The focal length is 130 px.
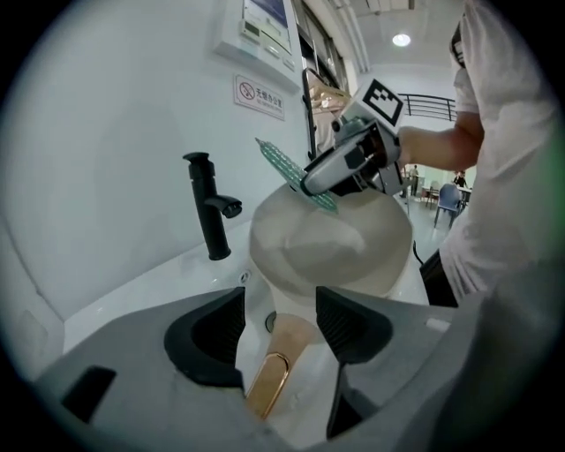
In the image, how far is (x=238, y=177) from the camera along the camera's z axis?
1.201ft

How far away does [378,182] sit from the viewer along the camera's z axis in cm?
15.5

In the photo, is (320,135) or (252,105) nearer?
(252,105)

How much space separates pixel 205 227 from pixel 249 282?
0.126 metres

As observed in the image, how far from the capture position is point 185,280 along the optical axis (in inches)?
7.28

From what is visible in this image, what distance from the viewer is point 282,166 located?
13.7 cm

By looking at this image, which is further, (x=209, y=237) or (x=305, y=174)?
(x=209, y=237)

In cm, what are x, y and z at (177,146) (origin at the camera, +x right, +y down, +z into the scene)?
(-22.5, -16.7, 21.7)

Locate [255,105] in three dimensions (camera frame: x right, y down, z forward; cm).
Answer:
(-8.8, -39.5, 35.3)

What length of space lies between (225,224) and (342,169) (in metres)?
0.317

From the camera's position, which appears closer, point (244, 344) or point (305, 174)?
point (305, 174)

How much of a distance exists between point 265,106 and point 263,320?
0.628 metres

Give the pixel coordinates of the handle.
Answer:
[269,389]

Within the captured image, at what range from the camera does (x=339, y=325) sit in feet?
0.201

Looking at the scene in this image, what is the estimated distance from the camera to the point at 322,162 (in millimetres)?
131

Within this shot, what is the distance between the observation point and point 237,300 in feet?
0.259

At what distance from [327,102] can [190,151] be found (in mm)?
962

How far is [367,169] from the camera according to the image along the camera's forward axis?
0.523 ft
